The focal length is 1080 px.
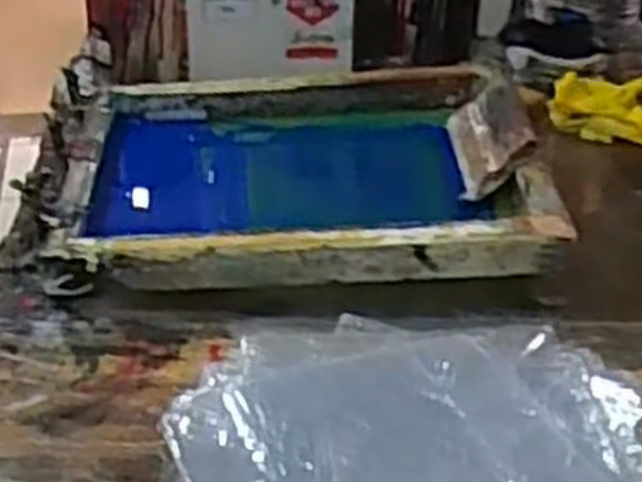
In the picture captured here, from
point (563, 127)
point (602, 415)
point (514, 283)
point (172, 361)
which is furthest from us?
point (563, 127)

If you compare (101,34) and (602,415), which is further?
(101,34)

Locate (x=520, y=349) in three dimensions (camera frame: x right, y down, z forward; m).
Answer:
(0.152, 0.083, 0.837)

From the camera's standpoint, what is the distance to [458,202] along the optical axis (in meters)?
1.07

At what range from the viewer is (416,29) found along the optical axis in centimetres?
137.7

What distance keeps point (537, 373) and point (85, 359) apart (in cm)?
36.2

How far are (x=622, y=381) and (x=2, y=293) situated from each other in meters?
0.54

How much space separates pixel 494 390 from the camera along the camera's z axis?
0.79 metres

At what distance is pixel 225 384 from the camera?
0.79m

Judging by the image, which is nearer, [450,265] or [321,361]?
[321,361]

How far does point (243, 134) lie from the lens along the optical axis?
122.0 cm

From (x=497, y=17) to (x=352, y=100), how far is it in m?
0.31

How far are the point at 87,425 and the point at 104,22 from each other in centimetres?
65.3

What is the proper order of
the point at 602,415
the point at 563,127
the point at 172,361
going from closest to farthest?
the point at 602,415, the point at 172,361, the point at 563,127

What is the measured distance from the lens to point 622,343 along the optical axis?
930mm

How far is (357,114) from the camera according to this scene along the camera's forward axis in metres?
1.27

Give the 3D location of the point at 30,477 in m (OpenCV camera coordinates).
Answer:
(-0.210, 0.171, 0.765)

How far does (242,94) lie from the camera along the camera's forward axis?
1.27m

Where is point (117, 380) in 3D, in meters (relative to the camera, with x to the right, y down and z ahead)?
(-0.164, 0.112, 0.859)

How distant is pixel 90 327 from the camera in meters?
0.92

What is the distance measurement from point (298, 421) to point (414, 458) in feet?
0.28

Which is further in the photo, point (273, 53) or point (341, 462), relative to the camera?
point (273, 53)

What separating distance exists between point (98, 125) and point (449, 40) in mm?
483
